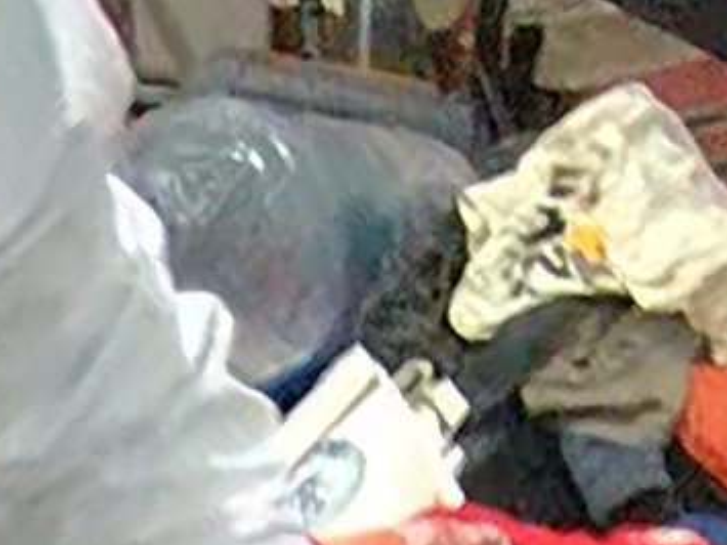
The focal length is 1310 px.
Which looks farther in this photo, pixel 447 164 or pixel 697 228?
pixel 447 164

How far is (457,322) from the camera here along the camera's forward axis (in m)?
1.044

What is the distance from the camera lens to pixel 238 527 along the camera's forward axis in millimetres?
336

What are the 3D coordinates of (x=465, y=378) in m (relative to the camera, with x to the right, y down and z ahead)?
(0.080, 0.082, 1.023)

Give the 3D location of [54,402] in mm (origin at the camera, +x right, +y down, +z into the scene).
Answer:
(-74, 31, 313)

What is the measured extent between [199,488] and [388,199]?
0.809 metres

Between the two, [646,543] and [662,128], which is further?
[662,128]

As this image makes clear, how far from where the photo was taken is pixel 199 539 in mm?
333

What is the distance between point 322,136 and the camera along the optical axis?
1.205m

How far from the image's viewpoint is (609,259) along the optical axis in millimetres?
986

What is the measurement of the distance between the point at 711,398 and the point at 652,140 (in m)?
0.232

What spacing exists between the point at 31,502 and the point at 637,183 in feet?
2.754

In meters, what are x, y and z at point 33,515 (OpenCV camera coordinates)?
(-0.085, 0.063, 0.336)

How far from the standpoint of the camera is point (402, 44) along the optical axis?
1.846 m

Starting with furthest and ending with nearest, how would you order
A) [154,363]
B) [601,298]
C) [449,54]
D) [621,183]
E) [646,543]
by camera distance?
[449,54] → [621,183] → [601,298] → [646,543] → [154,363]

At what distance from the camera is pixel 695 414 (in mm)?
941

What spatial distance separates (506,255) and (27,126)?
0.794m

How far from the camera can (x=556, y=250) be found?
1000mm

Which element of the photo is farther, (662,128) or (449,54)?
(449,54)

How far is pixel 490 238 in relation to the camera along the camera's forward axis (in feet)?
3.432

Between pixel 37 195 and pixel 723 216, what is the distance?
0.851 meters

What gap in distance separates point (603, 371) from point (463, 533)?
0.189m

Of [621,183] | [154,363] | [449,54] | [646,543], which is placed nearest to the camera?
[154,363]
